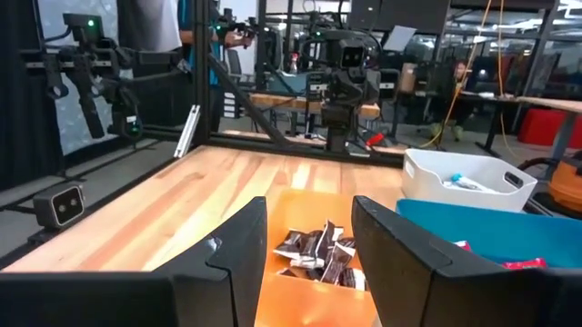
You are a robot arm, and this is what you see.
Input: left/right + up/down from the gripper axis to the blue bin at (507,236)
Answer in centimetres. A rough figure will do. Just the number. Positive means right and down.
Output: [29, 18]
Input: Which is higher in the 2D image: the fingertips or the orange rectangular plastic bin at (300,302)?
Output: the fingertips
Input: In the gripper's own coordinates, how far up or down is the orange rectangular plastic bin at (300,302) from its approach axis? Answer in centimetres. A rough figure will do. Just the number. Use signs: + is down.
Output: 15
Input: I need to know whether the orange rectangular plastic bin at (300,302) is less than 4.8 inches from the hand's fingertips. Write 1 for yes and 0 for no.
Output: 0
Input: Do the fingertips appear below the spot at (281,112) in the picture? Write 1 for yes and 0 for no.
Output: 1
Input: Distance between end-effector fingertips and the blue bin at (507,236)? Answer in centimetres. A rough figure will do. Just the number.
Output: 42
